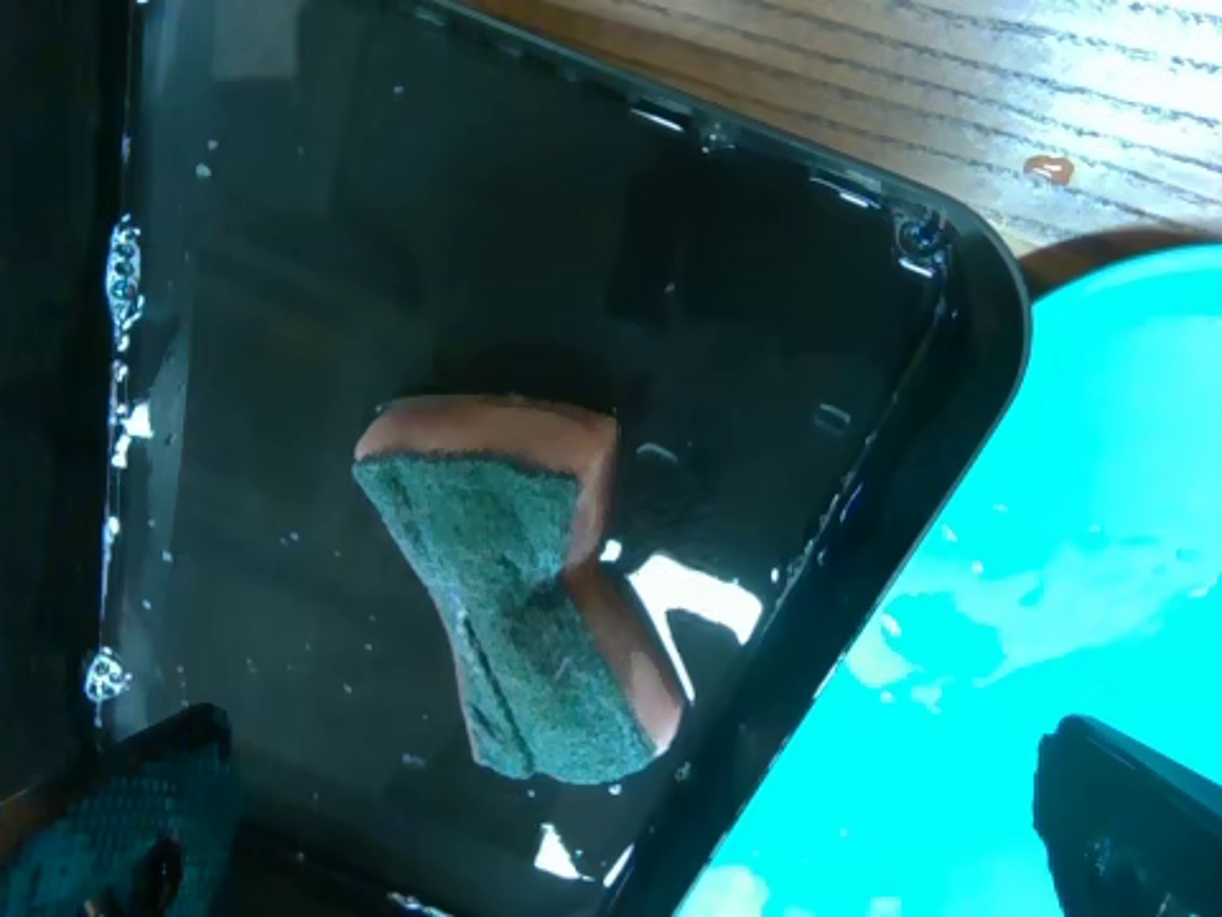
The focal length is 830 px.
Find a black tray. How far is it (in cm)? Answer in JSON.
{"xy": [408, 207], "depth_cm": 17.3}
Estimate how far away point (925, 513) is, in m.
0.142
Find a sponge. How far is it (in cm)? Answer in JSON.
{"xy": [479, 469], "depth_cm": 16.6}
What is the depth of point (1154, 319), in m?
0.151
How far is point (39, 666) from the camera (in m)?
0.225
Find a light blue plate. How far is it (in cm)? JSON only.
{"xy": [1177, 574], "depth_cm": 17.2}
